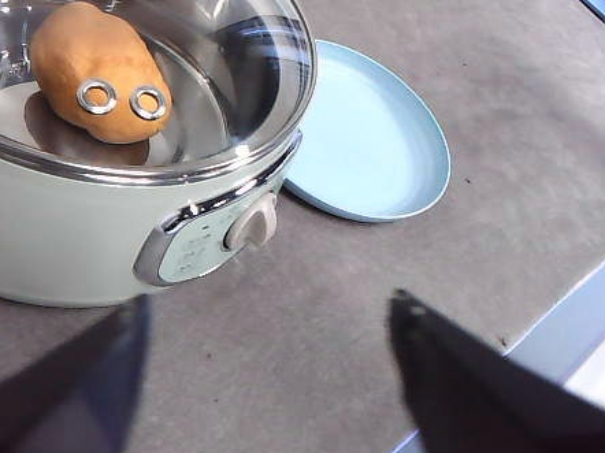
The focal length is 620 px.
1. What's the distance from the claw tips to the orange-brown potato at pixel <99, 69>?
Close to 26.3 centimeters.
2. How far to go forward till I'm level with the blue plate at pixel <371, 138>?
42.5 centimeters ahead.
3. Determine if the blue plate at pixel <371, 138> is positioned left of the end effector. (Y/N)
N.
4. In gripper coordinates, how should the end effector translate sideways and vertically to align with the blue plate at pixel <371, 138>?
The gripper should go 9.0 centimeters right and 8.4 centimeters down.
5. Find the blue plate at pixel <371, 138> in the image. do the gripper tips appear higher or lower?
The gripper tips are lower in the image.
